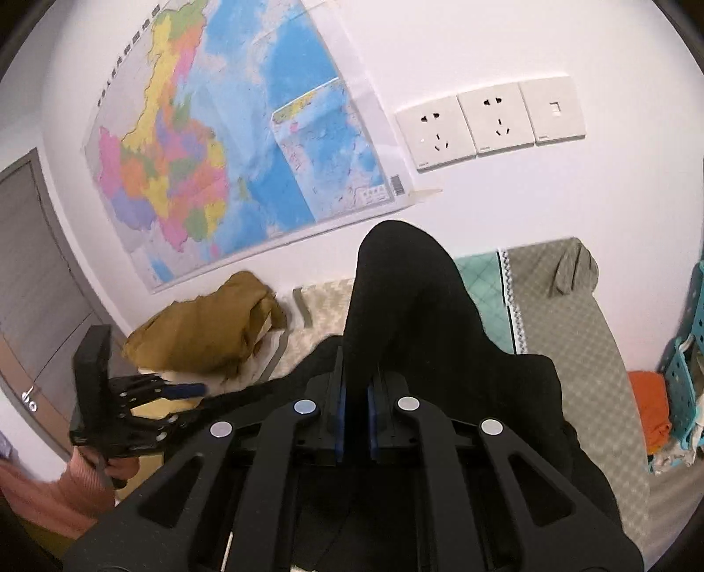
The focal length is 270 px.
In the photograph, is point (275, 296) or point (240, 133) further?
point (275, 296)

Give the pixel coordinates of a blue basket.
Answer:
[686,374]

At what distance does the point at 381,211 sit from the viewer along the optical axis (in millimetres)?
362

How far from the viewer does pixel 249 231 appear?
0.449m

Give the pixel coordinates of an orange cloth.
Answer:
[647,404]

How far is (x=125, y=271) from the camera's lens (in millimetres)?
694

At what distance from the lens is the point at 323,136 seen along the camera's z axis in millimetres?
320

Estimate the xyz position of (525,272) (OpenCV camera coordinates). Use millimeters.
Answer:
(237, -19, 317)

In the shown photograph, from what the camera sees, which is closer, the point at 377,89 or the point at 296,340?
the point at 377,89

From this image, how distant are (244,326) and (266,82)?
362 millimetres

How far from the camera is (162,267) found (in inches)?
23.64

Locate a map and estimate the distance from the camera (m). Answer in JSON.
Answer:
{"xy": [211, 167], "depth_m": 0.391}

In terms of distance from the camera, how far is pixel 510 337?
26.8 centimetres

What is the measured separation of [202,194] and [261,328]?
0.888 feet

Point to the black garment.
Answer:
[405,286]

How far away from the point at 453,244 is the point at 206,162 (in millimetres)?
426

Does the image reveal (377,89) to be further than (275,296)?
No

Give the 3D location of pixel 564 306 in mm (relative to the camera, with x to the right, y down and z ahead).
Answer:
(251, 24, 248)

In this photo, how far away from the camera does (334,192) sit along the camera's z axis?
0.365 metres

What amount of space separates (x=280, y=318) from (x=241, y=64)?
447 millimetres

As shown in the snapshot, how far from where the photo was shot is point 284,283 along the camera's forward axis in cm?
49.7
